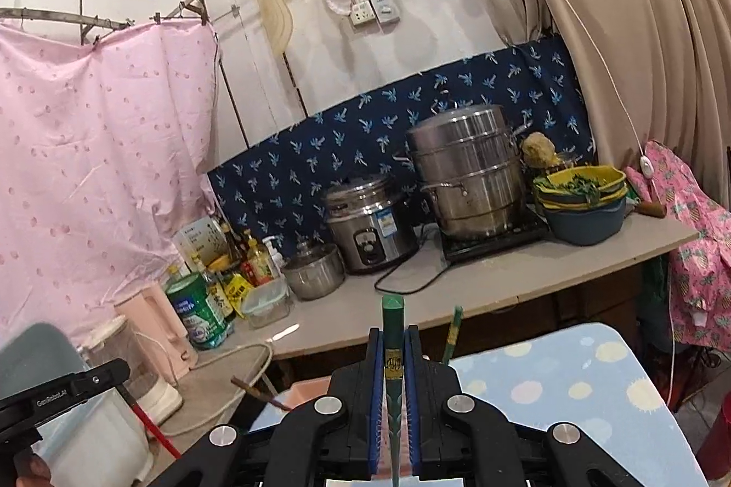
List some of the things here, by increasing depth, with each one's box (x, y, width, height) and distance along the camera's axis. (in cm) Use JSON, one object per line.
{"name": "clear plastic container", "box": [79, 316, 79, 85], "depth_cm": 51.9}
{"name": "blue plastic basin", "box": [545, 198, 81, 48], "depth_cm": 67.9}
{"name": "yellow plastic basket", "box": [533, 165, 94, 45], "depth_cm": 71.5}
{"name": "stainless steel steamer pot", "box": [407, 105, 119, 135], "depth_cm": 75.2}
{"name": "green can", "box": [165, 273, 65, 77], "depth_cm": 83.9}
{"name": "clear plastic container", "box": [241, 278, 51, 51], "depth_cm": 87.6}
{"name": "silver rice cooker", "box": [325, 175, 93, 98], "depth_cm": 93.5}
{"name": "small metal pot", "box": [282, 241, 63, 60], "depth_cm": 94.8}

